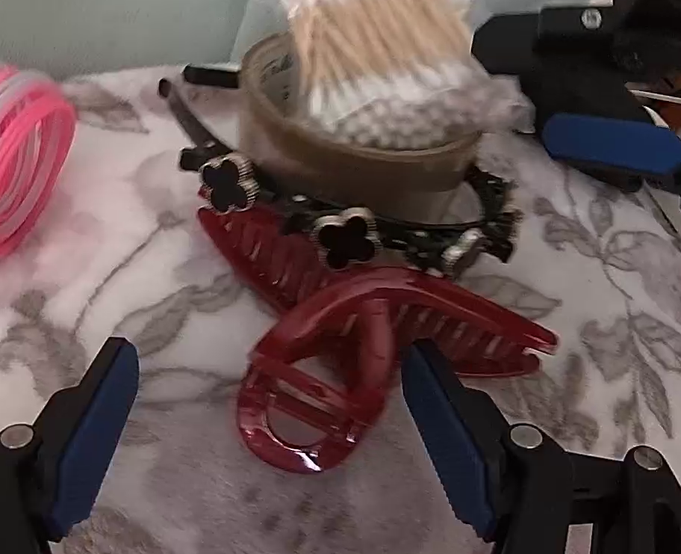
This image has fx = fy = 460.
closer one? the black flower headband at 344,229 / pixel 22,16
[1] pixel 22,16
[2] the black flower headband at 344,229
2
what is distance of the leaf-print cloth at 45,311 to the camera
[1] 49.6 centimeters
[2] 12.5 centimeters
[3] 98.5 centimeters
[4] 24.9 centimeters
2
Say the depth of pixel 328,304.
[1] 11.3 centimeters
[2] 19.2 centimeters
1
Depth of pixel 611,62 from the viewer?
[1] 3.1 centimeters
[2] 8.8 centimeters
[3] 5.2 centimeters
2
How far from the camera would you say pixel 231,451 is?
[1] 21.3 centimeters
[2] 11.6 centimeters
2
